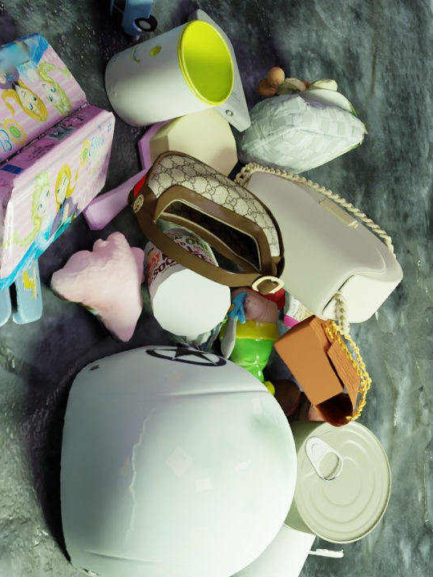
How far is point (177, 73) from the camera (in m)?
0.70
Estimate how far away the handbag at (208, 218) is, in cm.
69.8
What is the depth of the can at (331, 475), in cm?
80.7
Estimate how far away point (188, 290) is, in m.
0.70
